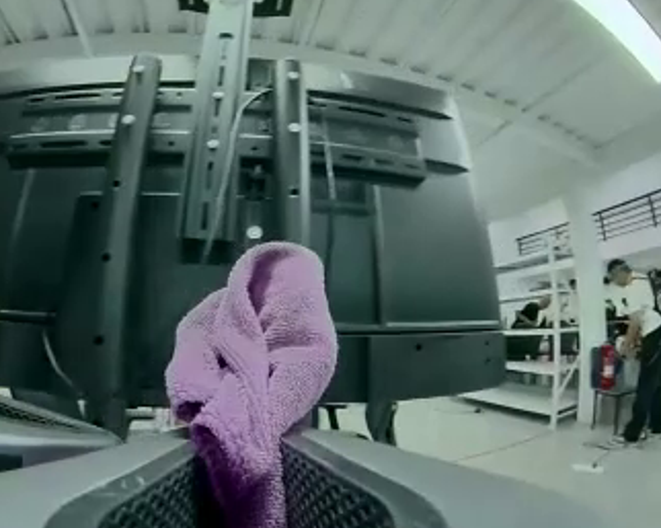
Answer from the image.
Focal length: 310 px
How far off is the spot at pixel (228,111) from whoever took this picture? Answer in a sentence. Relative to the camera, the spot at pixel (228,111) sits at a depth of 39.9 cm.
Depth to the spot at pixel (132,101), please. Answer in a sentence. The spot at pixel (132,101) sits 31.6 cm from the camera.
What depth would a depth sensor at the camera report for the spot at pixel (473,101)? Answer in a sentence. Looking through the camera, the spot at pixel (473,101) is about 228.9 cm away.
